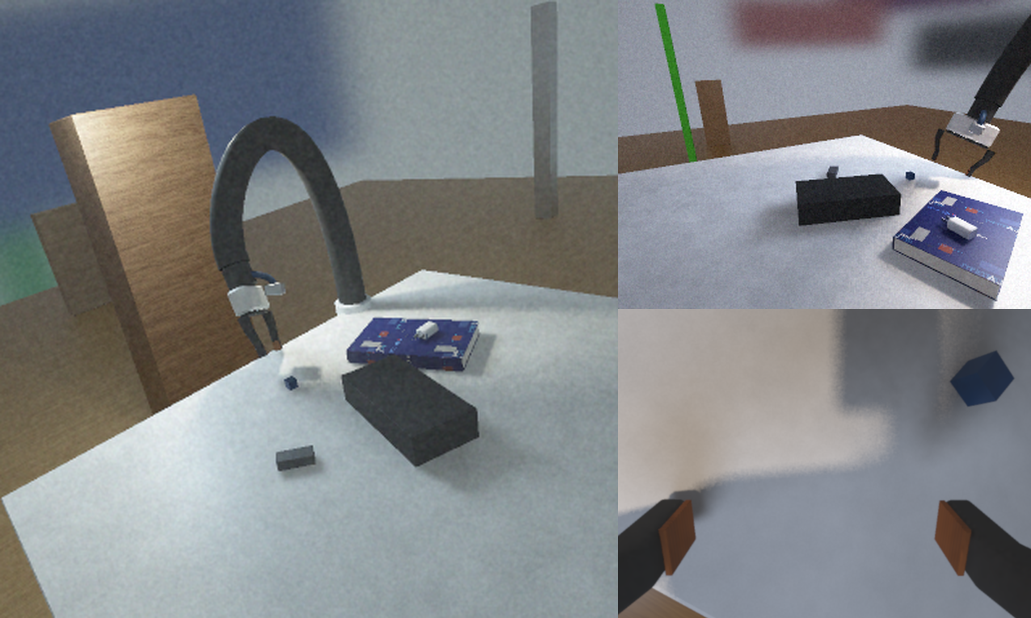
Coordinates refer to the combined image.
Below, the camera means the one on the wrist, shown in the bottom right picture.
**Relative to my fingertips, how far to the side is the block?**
Relative to the jaws, the side-to-side position of the block is 8 cm right.

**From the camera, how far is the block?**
The depth of the block is 16 cm.

